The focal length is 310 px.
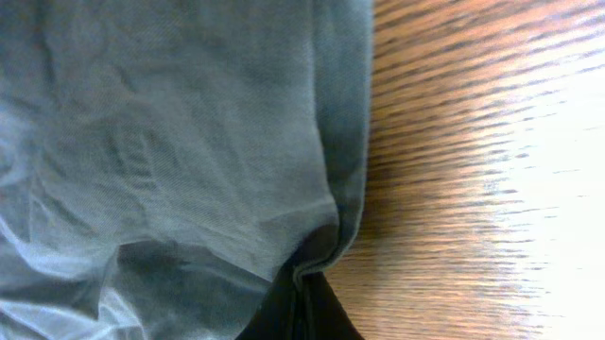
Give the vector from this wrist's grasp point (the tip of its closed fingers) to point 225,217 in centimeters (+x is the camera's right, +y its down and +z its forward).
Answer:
(-2.3, -2.0, 0.1)

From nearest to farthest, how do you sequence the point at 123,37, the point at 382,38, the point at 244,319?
the point at 382,38
the point at 123,37
the point at 244,319

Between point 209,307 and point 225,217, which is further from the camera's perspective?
point 209,307

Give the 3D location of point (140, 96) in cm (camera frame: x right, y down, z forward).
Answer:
(-4.7, -2.1, 9.0)

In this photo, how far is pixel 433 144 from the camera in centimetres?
6.6

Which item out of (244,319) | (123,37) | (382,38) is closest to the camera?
(382,38)

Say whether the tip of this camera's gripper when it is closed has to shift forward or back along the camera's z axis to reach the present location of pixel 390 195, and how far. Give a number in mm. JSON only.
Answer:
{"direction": "back", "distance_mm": 19}

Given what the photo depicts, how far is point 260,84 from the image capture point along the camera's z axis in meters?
0.075

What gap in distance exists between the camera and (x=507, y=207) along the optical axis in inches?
2.61

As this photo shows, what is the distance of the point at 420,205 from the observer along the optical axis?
0.242ft

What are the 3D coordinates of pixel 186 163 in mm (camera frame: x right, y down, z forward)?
(-35, -2, 94)

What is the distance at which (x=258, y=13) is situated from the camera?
68mm

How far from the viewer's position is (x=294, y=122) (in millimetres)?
76

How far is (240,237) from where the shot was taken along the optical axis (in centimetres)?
9.8

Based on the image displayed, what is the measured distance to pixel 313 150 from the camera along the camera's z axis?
0.078m

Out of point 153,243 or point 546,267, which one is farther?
point 153,243

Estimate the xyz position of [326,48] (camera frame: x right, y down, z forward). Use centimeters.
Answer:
(0.6, -2.6, 6.7)

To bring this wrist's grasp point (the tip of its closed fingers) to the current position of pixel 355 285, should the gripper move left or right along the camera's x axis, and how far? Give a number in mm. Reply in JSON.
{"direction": "right", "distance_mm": 17}

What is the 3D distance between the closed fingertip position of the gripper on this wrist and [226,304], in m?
0.039

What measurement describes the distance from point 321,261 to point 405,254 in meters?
0.024

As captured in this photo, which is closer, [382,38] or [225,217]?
[382,38]

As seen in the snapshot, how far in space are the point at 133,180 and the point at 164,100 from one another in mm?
33

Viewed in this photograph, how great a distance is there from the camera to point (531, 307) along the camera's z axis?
0.245ft

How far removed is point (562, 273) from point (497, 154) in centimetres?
3.3

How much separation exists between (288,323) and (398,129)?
1.84 inches

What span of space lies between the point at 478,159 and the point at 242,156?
5.7 centimetres

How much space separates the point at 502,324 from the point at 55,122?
15.3 centimetres
